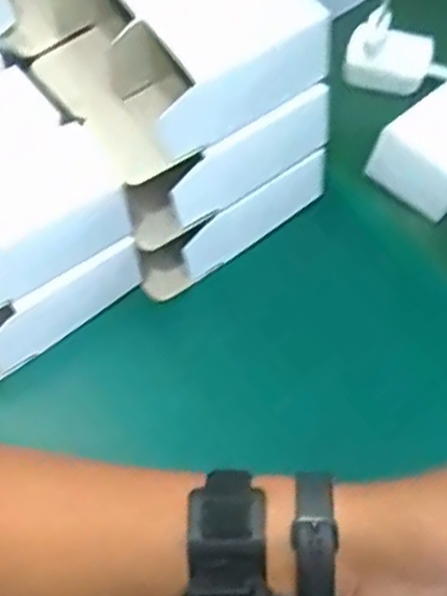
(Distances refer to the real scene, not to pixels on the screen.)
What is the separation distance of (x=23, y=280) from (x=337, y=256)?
0.28 m

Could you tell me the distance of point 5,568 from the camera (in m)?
0.35

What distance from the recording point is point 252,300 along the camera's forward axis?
0.66m

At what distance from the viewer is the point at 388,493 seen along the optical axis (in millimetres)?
347

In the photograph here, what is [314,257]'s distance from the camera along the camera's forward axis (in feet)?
2.16

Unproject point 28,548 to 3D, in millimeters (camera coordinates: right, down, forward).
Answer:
(-93, 119, 354)

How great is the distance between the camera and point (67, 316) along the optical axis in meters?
0.51

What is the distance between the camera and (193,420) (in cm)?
66.3

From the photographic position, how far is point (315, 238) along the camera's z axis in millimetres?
654

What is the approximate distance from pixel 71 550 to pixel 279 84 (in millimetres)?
301

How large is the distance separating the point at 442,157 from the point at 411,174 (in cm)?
2.2

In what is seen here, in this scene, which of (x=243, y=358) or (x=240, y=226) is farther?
(x=243, y=358)

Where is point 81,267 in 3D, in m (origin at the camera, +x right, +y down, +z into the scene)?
(-0.090, -0.019, 0.499)

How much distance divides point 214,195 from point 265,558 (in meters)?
0.26

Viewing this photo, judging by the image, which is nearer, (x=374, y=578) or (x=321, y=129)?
(x=374, y=578)

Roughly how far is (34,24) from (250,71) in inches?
6.62

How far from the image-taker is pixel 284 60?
1.614ft

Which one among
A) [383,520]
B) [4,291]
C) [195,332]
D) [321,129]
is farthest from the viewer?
[195,332]

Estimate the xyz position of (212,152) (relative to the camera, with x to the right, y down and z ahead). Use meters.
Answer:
(-0.008, -0.087, 0.504)

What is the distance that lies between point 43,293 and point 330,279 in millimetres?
262

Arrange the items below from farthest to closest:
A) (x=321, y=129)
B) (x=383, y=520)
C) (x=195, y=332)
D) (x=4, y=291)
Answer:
(x=195, y=332) > (x=321, y=129) > (x=4, y=291) > (x=383, y=520)

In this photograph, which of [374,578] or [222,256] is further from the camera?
[222,256]

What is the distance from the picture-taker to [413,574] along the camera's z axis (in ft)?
1.12
